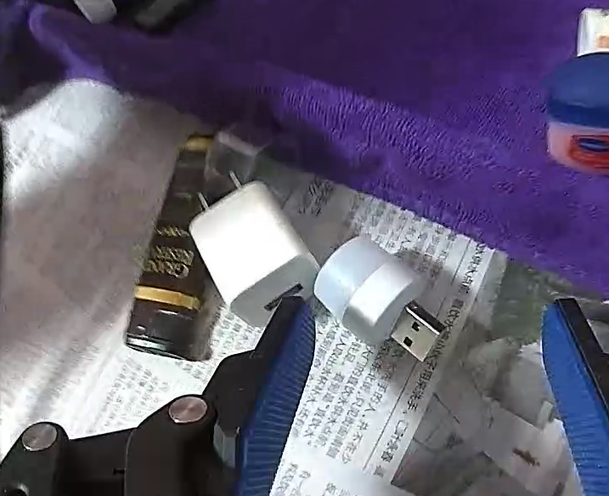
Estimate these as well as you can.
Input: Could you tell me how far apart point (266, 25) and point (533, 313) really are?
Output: 0.157m
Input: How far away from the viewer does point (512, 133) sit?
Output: 0.153m
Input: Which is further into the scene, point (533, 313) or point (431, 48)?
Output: point (431, 48)
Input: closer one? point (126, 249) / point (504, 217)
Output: point (504, 217)
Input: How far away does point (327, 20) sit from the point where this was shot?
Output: 0.199m
